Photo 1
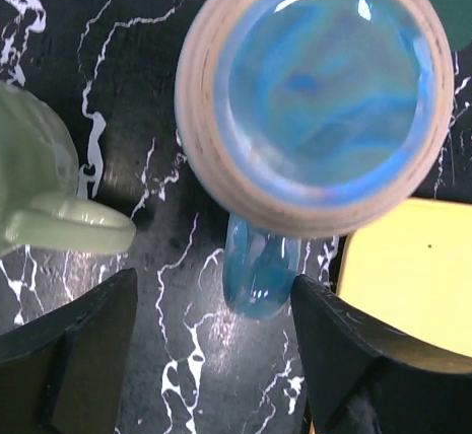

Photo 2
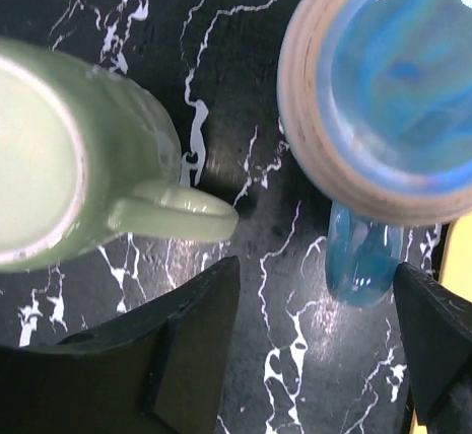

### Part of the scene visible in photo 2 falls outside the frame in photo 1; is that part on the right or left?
left

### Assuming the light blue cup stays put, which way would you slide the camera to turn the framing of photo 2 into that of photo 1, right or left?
right

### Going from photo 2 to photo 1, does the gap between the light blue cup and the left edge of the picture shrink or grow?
shrink

